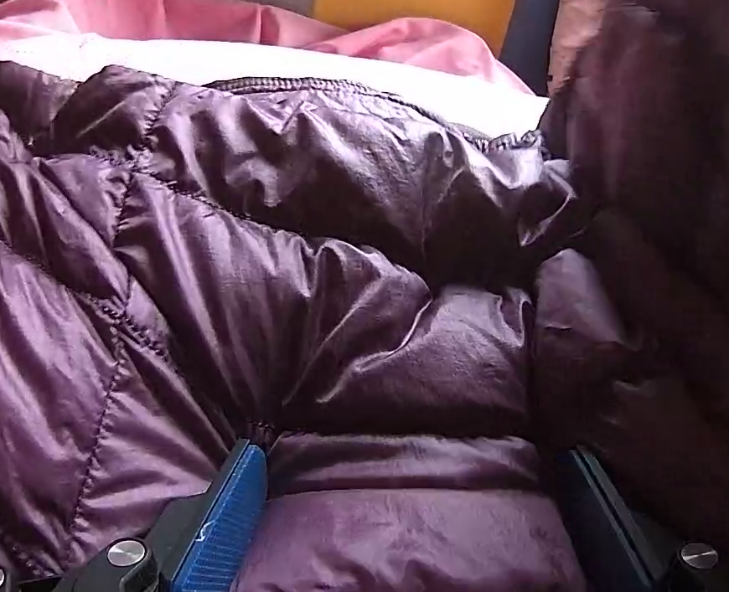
farther from lens, the spot at pixel x=235, y=205 or the spot at pixel x=300, y=43: spot at pixel x=300, y=43
depth at the spot at pixel x=192, y=248 (centimeters): 12
distance between the spot at pixel x=51, y=525 and the spot at pixel x=234, y=141 (centimeters): 11
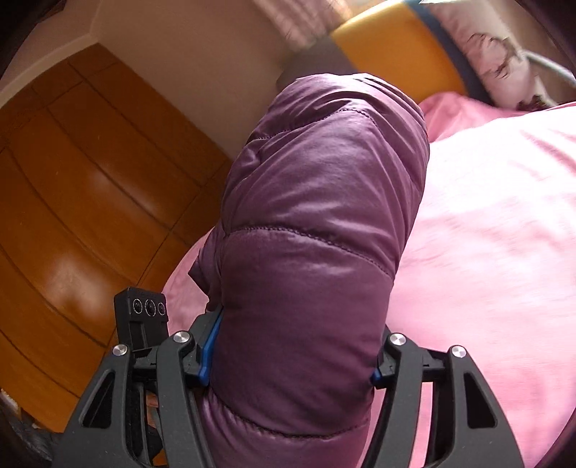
farther from lens, the spot at pixel x=295, y=118 or the spot at pixel x=275, y=314: spot at pixel x=295, y=118
depth at the spot at pixel x=295, y=238 (centimeters): 8
distance between the spot at pixel x=233, y=237 and the spot at pixel x=295, y=118 (centimeters): 7
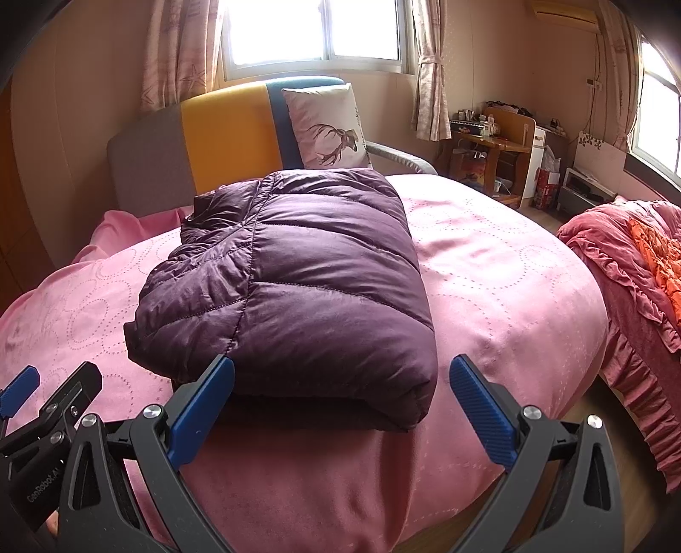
farther from lens, the spot at pixel x=416, y=126 or the spot at pixel x=419, y=227: spot at pixel x=416, y=126
depth at the spot at pixel x=462, y=161 (centimeters): 153
distance between the spot at pixel x=281, y=492 and the spot at pixel x=513, y=309 (centimeters): 29
